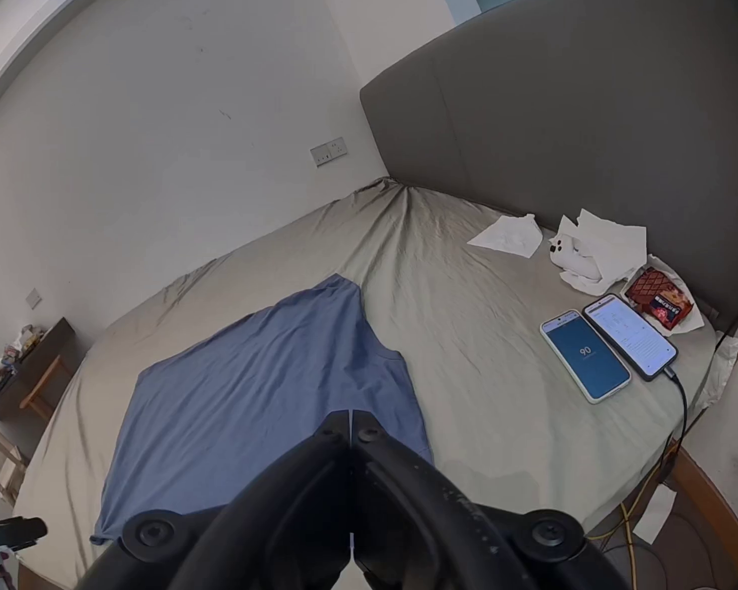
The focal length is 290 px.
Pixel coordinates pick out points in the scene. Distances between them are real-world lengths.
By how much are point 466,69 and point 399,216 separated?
0.506m

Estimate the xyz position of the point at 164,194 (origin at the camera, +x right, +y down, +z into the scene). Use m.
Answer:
(-1.028, -0.507, 1.131)

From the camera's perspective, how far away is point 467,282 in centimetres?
53.4

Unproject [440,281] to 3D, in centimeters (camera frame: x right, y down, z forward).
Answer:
(14.5, -2.8, 56.8)

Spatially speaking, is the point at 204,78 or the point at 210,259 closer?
the point at 204,78

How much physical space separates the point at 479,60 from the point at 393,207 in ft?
2.050

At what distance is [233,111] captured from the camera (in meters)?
1.070

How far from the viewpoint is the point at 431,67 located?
23.50 inches

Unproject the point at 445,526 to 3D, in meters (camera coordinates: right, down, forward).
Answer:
(0.017, 0.050, 0.047)

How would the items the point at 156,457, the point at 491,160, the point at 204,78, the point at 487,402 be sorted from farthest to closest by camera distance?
the point at 204,78
the point at 491,160
the point at 156,457
the point at 487,402

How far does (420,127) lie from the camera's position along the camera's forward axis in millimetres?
843

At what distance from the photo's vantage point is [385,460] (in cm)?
7.3

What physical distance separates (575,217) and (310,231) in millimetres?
957

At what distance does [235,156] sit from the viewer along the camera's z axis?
117.5 cm

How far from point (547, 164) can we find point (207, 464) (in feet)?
2.725

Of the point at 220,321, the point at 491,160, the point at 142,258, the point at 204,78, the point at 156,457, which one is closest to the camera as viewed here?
the point at 156,457

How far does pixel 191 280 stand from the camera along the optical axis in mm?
1229

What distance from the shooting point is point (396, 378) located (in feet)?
1.344

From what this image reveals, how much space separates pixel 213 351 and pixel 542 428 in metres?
0.702

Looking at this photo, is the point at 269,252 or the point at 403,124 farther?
the point at 269,252

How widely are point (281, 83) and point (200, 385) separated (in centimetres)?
133.5

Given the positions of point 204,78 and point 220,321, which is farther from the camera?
point 204,78

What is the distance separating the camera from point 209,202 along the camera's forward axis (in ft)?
4.040
